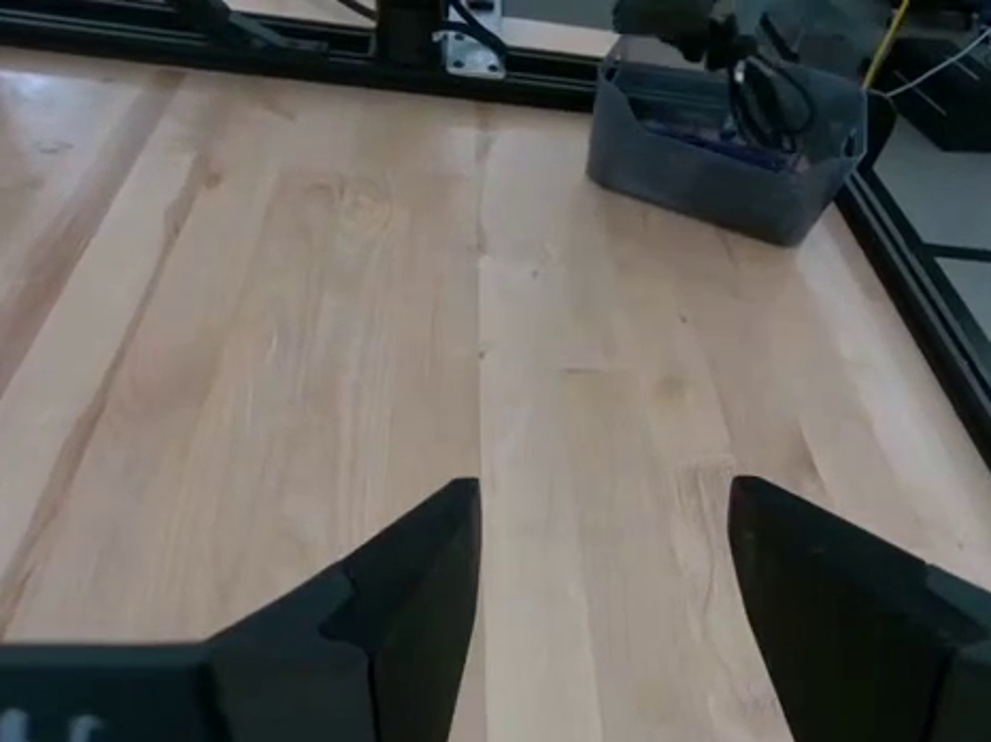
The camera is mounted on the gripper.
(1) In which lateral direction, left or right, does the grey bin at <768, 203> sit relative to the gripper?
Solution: right
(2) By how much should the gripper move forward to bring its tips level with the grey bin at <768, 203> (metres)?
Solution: 0.40
